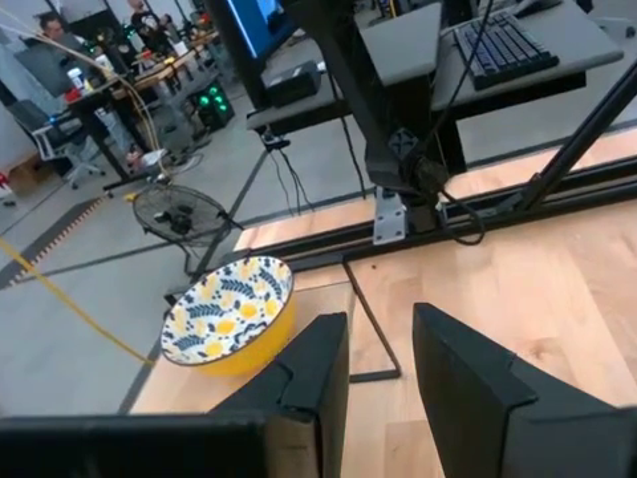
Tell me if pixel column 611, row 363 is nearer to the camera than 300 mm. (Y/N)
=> N
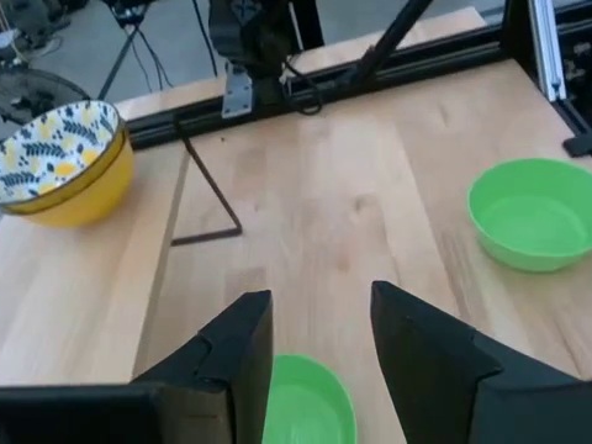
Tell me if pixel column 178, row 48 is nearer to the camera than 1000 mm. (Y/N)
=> N
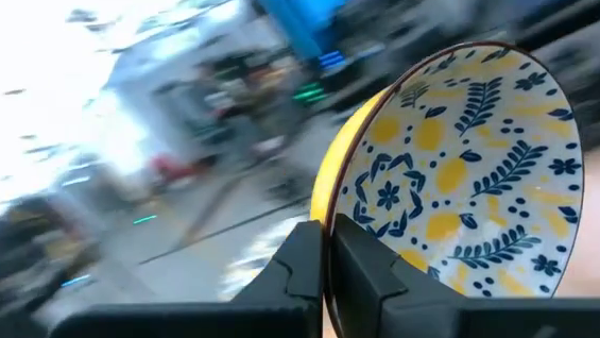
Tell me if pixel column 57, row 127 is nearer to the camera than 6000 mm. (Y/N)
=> Y
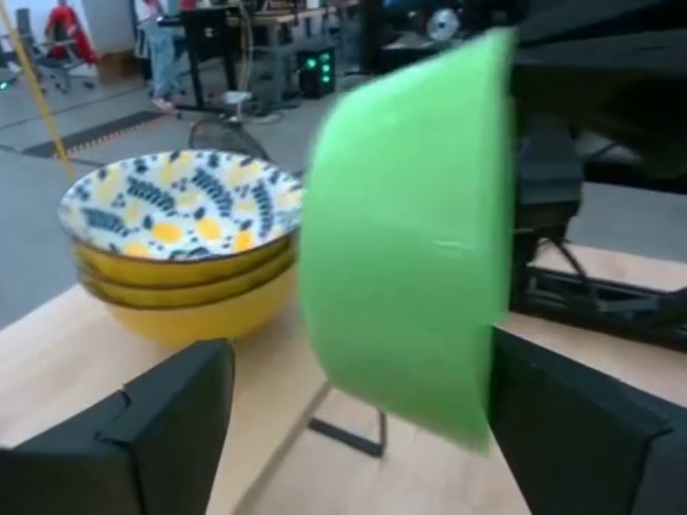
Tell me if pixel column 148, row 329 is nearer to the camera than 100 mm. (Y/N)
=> N
